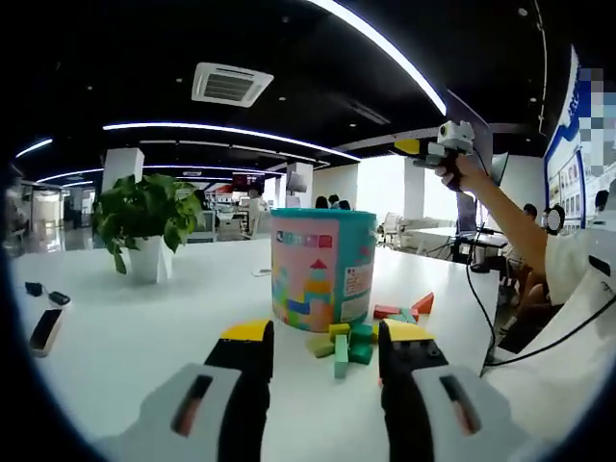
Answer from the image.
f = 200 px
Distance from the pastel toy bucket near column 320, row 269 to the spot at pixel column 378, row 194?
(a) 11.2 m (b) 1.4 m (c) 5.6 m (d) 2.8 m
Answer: c
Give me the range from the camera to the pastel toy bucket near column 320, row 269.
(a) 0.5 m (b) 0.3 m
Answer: b
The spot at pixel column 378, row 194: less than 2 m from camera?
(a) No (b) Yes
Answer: a
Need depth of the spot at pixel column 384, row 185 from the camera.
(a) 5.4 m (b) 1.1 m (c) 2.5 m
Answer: a
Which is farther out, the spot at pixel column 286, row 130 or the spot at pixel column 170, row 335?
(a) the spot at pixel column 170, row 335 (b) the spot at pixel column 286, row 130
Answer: b
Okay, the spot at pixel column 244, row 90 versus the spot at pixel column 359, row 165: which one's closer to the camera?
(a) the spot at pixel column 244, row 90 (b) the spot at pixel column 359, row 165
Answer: a
